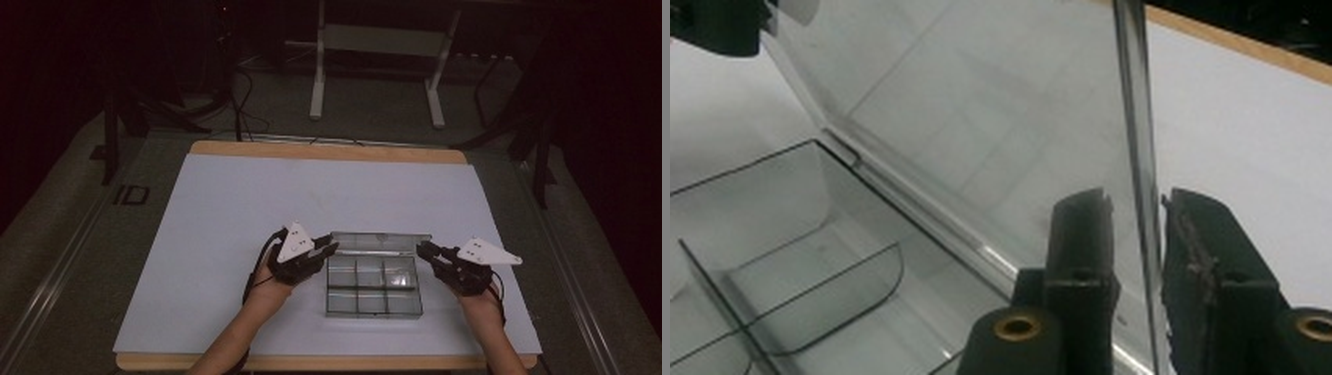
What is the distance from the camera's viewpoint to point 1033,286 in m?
0.084

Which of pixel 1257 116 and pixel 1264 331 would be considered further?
pixel 1257 116

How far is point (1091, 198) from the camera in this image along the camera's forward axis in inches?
3.96

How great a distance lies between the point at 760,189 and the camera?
24.4 centimetres

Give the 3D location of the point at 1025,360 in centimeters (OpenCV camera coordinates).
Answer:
(0.3, 1.9, 6.3)

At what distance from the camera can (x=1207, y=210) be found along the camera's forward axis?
92mm

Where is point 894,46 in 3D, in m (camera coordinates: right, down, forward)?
(-0.029, -0.040, 0.167)

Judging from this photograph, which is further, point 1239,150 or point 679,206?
point 1239,150

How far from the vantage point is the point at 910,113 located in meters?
0.185

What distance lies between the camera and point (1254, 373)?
72 mm

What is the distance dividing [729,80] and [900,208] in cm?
25.4

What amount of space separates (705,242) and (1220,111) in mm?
286

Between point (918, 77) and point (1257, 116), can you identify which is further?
point (1257, 116)

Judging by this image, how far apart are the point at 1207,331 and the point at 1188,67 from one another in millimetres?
366

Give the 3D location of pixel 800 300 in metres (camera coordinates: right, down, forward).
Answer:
(-0.069, 0.039, 0.207)

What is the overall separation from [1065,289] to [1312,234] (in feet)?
0.750

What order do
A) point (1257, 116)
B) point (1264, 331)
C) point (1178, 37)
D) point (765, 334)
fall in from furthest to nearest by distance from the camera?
point (1178, 37) → point (1257, 116) → point (765, 334) → point (1264, 331)

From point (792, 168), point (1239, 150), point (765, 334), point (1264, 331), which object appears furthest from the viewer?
point (1239, 150)

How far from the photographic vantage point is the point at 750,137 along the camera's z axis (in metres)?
0.346

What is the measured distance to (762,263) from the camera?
258 mm

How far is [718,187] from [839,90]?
6.0cm

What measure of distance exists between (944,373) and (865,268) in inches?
1.93

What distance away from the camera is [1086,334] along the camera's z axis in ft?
0.241
